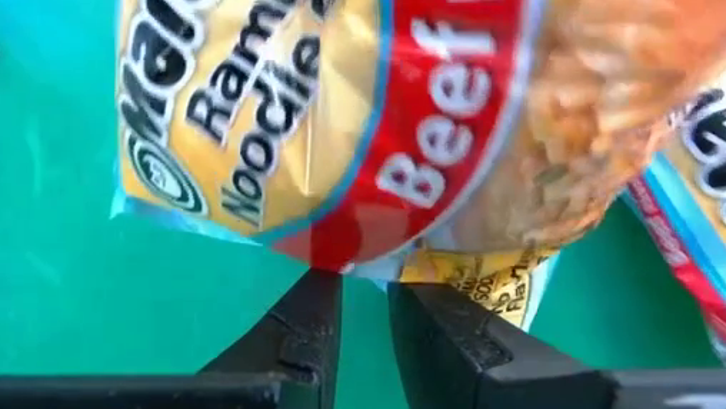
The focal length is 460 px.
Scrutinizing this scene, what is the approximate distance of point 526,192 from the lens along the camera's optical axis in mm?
70

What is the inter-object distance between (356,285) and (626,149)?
92 millimetres

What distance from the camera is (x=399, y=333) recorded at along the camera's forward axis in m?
0.094

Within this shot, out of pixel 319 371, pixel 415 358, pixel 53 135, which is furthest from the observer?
pixel 53 135

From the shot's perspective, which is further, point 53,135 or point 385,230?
point 53,135

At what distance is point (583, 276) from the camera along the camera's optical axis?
13.2 cm

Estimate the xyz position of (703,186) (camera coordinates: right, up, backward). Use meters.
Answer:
(0.075, 0.004, -0.107)

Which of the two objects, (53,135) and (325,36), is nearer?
(325,36)

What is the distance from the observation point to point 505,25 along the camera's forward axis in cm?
5.8

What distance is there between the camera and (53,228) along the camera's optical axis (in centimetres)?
18.0

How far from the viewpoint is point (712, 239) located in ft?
0.346

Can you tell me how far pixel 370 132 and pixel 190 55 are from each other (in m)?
0.029

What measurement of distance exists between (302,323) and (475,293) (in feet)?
0.118

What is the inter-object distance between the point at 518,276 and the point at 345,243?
1.38 inches

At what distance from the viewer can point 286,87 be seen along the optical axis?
0.065 m

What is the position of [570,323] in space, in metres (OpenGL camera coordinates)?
(0.056, -0.032, -0.130)

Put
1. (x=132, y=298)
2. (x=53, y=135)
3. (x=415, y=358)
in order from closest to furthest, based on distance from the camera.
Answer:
(x=415, y=358), (x=132, y=298), (x=53, y=135)

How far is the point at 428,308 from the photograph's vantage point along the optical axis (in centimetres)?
7.8

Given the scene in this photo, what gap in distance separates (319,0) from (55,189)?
0.575ft

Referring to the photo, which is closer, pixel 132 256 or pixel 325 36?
pixel 325 36

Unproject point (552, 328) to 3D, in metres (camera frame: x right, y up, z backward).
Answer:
(0.051, -0.034, -0.130)

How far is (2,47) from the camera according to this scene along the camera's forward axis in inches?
8.62

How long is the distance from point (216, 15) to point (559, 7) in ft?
0.147
